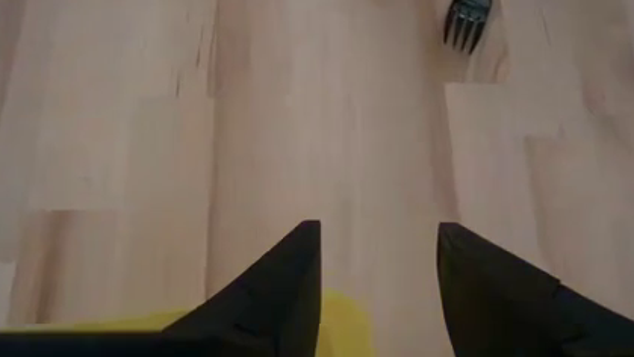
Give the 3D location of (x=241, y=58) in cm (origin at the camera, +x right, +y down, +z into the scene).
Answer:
(-4.5, -7.2, 29.5)

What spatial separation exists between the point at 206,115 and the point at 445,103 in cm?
14.3

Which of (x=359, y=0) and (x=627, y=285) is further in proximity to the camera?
(x=359, y=0)

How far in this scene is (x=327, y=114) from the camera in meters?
0.290

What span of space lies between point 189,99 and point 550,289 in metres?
0.247

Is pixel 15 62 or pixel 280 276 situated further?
pixel 15 62

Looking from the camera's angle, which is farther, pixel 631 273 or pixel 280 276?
pixel 631 273

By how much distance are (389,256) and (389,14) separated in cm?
15.5

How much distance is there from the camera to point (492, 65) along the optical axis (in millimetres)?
308

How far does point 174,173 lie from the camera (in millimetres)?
273

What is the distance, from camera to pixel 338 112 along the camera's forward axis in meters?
0.291

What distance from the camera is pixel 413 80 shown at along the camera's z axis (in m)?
0.300

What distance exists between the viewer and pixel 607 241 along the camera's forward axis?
281 millimetres

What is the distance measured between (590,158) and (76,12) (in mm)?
325

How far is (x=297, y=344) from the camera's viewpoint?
73mm

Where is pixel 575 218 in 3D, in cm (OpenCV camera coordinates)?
(15.5, 2.4, 28.3)

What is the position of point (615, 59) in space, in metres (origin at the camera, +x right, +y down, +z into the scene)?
(0.203, -0.081, 0.317)

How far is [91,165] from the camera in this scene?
10.67 inches

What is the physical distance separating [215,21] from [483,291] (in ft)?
0.867

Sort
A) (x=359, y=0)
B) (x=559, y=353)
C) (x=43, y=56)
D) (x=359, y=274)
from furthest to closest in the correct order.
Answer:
(x=359, y=0) → (x=43, y=56) → (x=359, y=274) → (x=559, y=353)

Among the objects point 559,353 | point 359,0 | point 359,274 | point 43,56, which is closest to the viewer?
point 559,353

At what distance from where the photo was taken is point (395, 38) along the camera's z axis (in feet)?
1.009

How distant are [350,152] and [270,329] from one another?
227 mm
